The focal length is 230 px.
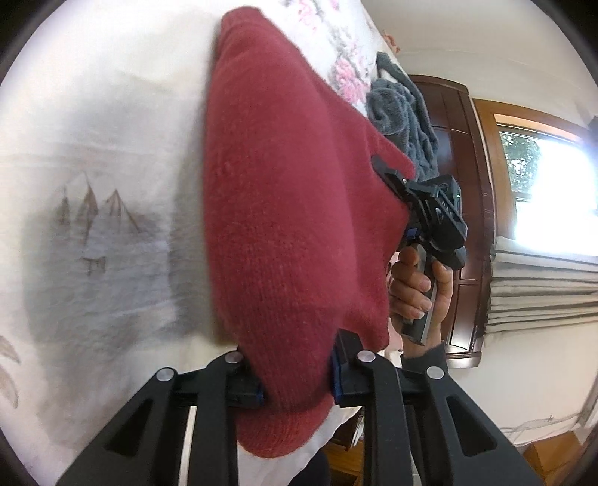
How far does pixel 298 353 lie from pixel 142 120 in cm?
13.2

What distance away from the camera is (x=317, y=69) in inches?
10.66

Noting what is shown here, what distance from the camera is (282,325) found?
0.258ft

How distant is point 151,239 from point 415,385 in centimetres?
13.1

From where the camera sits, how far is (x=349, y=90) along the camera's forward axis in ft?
1.210

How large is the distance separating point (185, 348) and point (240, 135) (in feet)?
0.388

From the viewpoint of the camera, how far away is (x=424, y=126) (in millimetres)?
694

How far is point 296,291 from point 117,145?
10.7cm

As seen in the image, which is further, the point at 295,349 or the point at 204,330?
the point at 204,330

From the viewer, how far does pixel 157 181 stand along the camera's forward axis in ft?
0.323

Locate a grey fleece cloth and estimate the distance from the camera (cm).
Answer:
[404, 111], 49.8 cm

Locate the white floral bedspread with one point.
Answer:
(104, 186)

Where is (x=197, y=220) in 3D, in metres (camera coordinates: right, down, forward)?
(-0.058, -0.020, 0.123)

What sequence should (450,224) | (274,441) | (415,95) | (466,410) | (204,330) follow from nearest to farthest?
(466,410) < (274,441) < (204,330) < (450,224) < (415,95)

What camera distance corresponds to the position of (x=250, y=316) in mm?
80

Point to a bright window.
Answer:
[545,186]

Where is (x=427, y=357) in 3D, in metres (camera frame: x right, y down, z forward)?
(0.208, 0.165, 0.302)

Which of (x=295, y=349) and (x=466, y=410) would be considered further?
(x=295, y=349)

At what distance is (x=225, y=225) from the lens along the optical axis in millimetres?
85

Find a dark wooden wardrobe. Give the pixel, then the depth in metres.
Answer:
(467,194), 0.945 metres

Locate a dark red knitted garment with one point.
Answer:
(292, 209)

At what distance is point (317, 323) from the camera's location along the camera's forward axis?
8.3cm
